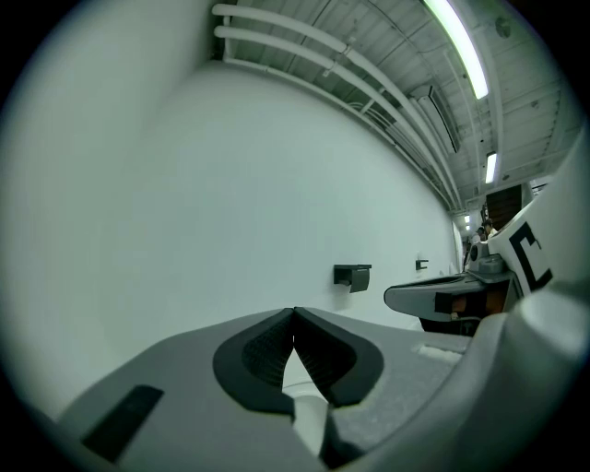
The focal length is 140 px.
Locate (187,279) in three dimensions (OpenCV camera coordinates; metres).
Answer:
(-0.374, 0.152, 0.406)

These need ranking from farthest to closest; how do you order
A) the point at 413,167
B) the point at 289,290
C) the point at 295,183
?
the point at 413,167, the point at 295,183, the point at 289,290

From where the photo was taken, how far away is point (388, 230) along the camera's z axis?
92.3 centimetres

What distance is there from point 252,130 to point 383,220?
3.315 ft

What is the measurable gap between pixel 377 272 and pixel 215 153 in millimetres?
1098

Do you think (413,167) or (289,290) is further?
(413,167)

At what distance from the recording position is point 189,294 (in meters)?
0.399

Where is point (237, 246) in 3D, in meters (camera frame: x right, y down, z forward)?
(-0.214, 0.038, 0.497)

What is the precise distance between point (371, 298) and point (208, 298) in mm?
856

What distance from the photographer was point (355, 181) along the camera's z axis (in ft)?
2.775

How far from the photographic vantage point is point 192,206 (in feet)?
1.468

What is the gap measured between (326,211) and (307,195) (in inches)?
5.07

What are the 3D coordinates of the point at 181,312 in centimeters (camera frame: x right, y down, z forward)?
(-39.9, 27.0, 37.3)

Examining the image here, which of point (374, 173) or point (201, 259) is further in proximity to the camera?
point (374, 173)

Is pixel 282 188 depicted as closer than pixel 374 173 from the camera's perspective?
Yes

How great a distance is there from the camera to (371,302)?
29.24 inches

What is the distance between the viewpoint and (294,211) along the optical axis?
0.618m

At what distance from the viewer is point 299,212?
2.057ft

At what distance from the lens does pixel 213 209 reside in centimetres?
47.9

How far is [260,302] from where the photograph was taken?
496 mm

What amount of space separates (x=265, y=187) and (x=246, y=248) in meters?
0.274

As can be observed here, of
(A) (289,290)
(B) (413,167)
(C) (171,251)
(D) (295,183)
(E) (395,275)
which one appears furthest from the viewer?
(B) (413,167)

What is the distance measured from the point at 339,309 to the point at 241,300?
0.475 metres
